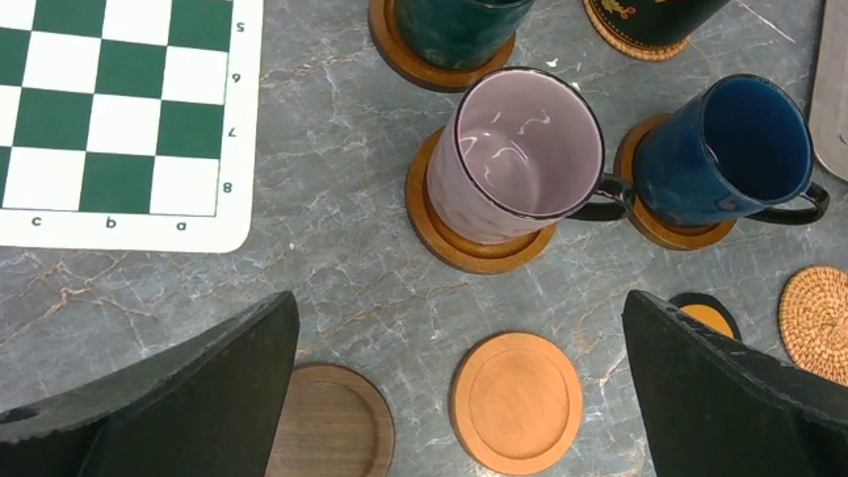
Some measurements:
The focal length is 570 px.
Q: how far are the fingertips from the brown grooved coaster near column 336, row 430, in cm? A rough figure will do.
22 cm
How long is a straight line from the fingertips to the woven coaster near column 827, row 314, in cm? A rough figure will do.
43 cm
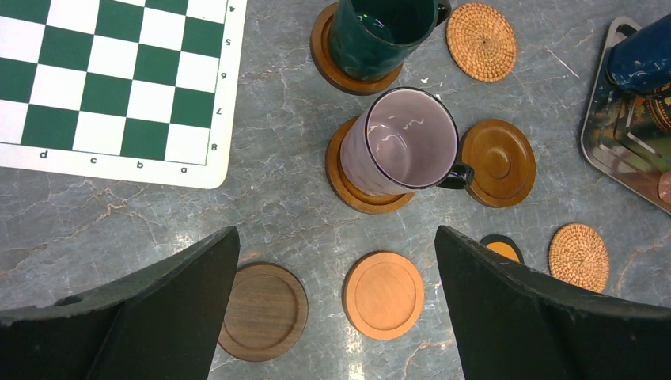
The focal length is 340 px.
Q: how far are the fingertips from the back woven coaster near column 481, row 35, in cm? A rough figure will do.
41 cm
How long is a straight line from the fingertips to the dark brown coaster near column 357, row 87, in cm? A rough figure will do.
26 cm
